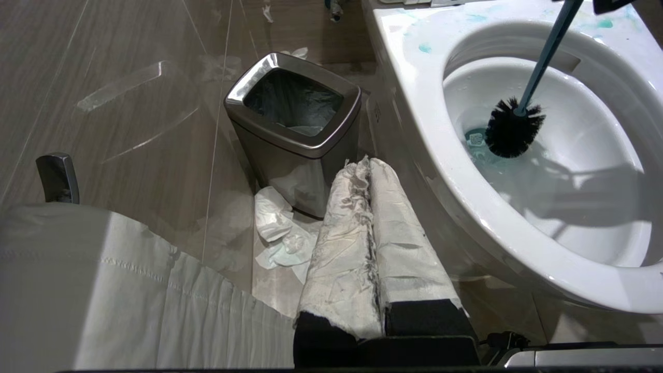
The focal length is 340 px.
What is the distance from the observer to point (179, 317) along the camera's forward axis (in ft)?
0.723

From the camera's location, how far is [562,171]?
55.8 centimetres

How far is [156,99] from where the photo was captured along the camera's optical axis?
1.398 feet

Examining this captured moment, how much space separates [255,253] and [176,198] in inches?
14.73

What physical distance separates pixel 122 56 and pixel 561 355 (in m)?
0.656

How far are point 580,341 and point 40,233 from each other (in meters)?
0.908

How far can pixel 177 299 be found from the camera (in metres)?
0.221

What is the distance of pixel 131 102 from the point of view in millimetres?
373

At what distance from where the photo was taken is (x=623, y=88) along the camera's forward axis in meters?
0.496

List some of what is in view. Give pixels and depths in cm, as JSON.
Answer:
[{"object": "toilet brush", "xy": [513, 127], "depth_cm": 54.6}, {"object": "toilet bowl", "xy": [569, 171], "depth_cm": 55.0}]

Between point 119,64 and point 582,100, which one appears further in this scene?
point 582,100

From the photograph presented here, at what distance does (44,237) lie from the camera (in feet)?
0.495

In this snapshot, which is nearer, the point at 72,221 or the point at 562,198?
the point at 72,221

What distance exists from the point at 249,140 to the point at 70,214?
20.24 inches

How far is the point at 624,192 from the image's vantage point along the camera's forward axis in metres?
0.474

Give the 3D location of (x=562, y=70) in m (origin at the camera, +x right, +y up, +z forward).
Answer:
(0.383, 0.199, 0.567)

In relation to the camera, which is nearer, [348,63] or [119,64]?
[119,64]

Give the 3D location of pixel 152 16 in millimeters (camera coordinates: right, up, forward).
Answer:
(-232, 222, 435)
